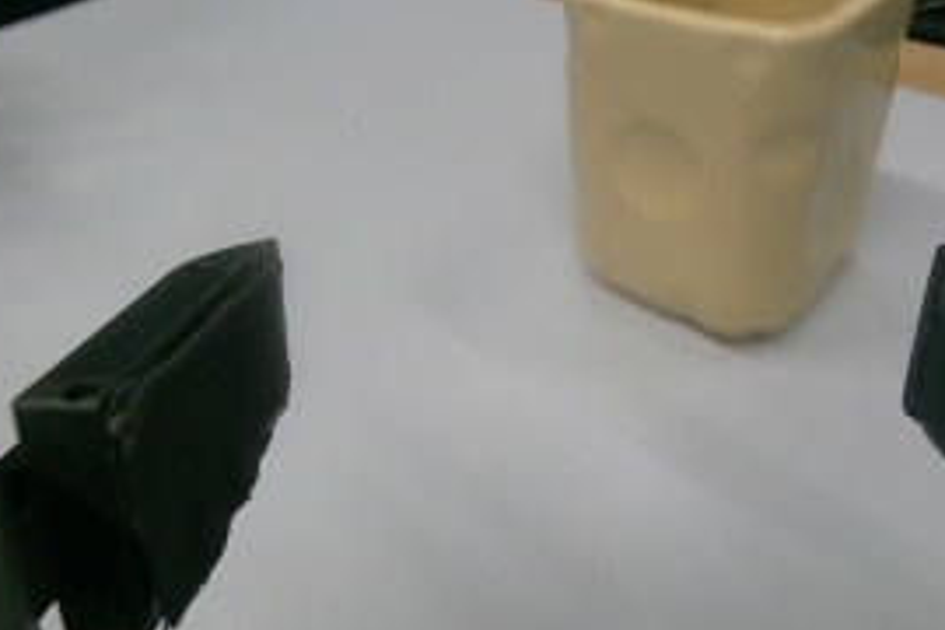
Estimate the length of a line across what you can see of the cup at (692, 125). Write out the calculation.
Real size ≈ 9.4 cm
Endpoints: (572, 134), (886, 112)
Size in pixels = sqrt((886 - 572)^2 + (134 - 112)^2) = 315 px
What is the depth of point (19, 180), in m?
0.377
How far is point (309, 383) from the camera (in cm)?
25.6
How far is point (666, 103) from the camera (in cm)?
20.6
